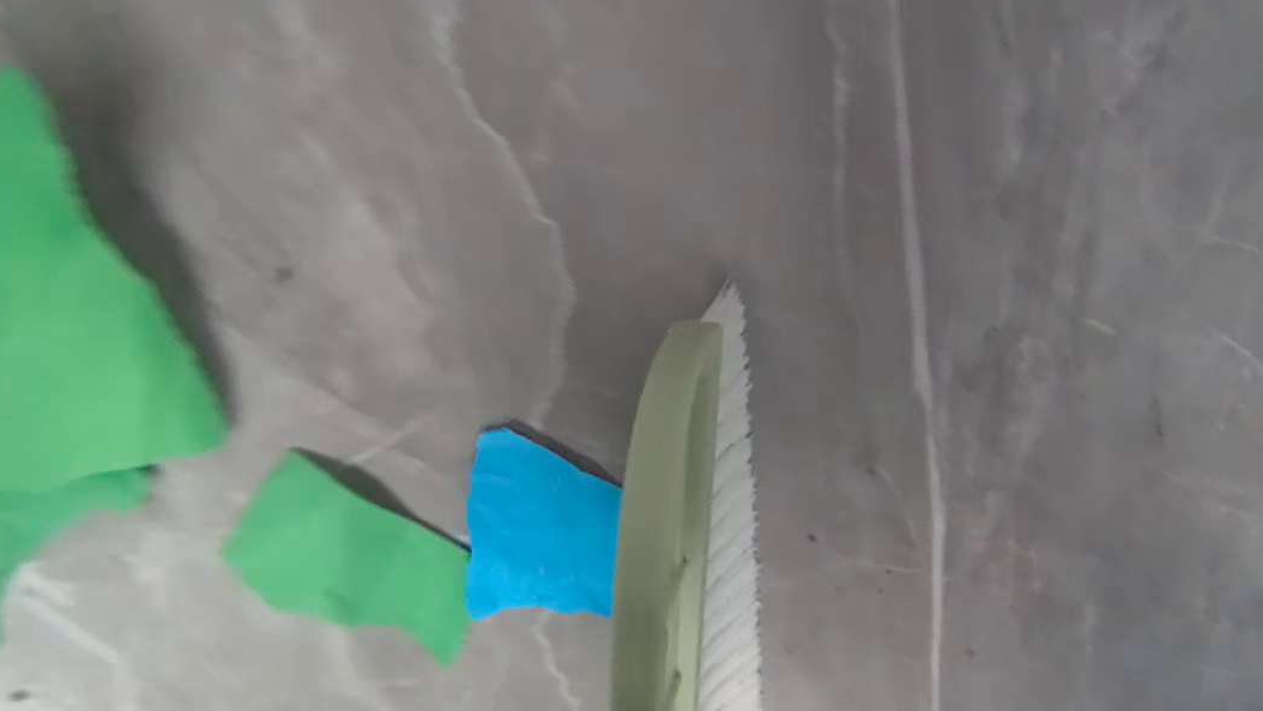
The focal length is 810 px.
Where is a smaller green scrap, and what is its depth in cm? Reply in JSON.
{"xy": [328, 558], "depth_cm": 15.2}
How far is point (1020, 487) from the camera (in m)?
0.23
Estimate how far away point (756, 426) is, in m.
0.19
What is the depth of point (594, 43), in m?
0.15
